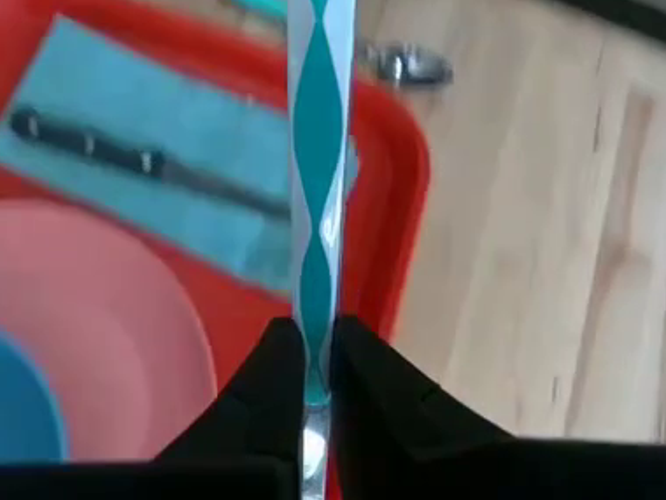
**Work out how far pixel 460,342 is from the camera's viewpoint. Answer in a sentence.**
Pixel 460,342 lies at roughly 0.408 m from the camera.

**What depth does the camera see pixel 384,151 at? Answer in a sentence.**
The depth of pixel 384,151 is 0.431 m.

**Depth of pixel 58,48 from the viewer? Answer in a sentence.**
The distance between the lens and pixel 58,48 is 0.384 m.

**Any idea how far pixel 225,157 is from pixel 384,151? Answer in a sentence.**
The actual distance between pixel 225,157 and pixel 384,151 is close to 0.120 m.

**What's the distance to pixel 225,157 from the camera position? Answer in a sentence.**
From the viewpoint of this photo, pixel 225,157 is 0.392 m away.

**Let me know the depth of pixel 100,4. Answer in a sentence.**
From where the picture was taken, pixel 100,4 is about 0.386 m away.

